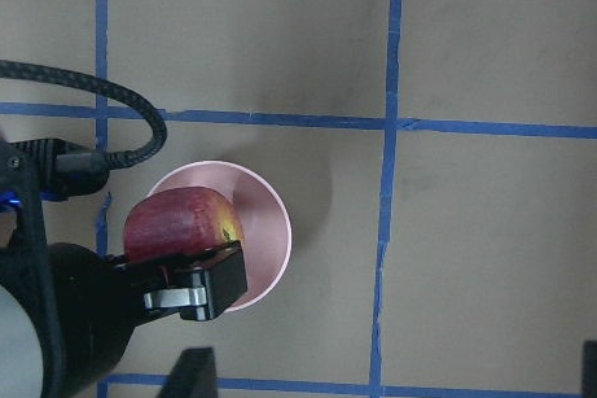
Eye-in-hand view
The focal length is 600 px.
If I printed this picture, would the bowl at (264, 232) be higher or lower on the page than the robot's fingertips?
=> higher
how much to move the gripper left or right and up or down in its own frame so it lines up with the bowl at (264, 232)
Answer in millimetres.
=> left 89 mm / down 56 mm
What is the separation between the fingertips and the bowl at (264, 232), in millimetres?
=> 364 mm
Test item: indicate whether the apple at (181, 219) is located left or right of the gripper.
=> left
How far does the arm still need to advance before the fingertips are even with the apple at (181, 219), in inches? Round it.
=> 8 in
